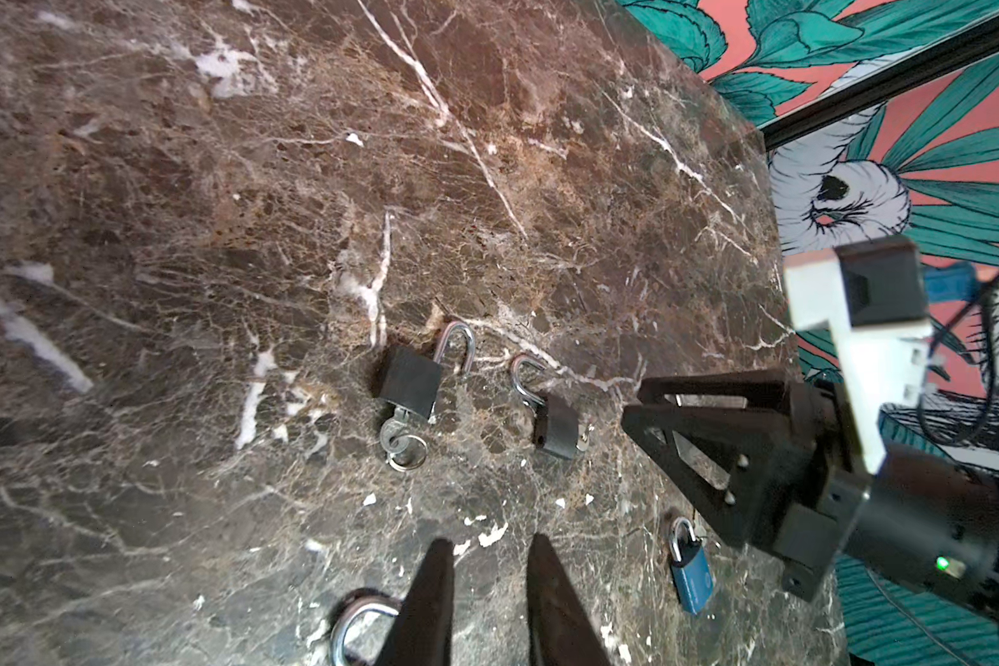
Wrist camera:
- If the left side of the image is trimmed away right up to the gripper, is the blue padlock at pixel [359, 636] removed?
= yes
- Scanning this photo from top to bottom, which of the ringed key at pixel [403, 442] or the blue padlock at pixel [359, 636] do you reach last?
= the blue padlock
